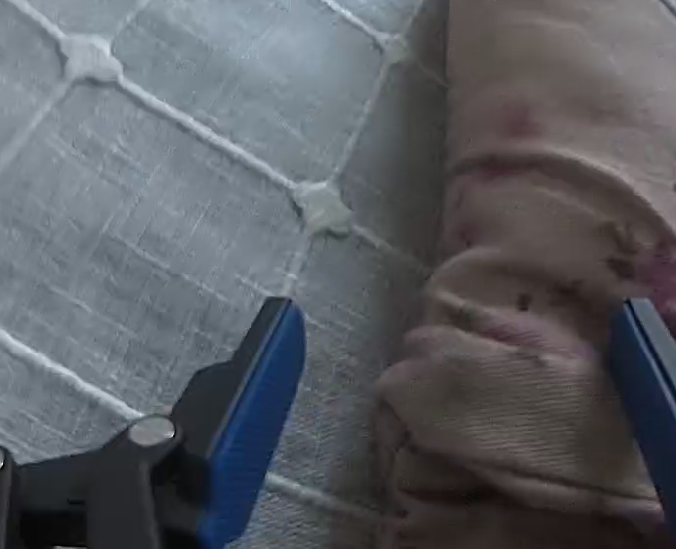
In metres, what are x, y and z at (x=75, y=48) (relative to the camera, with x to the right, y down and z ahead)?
(-0.065, -0.050, 0.131)

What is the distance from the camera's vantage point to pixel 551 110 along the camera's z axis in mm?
134

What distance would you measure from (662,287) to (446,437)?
0.05m

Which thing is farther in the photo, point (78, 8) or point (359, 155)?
point (359, 155)

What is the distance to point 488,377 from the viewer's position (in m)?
0.11

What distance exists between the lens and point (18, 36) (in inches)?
4.87

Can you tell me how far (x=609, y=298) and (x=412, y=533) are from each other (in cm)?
6.1

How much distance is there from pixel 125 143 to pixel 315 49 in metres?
0.07

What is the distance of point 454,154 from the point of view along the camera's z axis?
149 millimetres

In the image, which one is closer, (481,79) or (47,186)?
(47,186)

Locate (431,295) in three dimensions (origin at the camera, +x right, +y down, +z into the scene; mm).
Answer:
(20, 5, 131)

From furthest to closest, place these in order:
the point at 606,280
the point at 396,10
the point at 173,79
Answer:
1. the point at 396,10
2. the point at 173,79
3. the point at 606,280

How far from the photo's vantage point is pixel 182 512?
7.5cm

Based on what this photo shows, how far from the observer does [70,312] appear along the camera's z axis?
0.379ft

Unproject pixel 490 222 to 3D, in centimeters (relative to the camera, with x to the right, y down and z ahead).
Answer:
(3.3, -1.1, 13.0)

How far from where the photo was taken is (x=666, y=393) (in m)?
0.08

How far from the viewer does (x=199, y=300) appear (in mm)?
130

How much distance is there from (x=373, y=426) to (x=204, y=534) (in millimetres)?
67

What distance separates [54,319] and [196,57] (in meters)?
0.08

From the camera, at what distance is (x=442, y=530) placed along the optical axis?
0.11m

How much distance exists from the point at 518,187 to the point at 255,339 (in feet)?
0.22

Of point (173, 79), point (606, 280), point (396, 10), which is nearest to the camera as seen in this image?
point (606, 280)

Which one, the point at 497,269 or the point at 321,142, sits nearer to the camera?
the point at 497,269
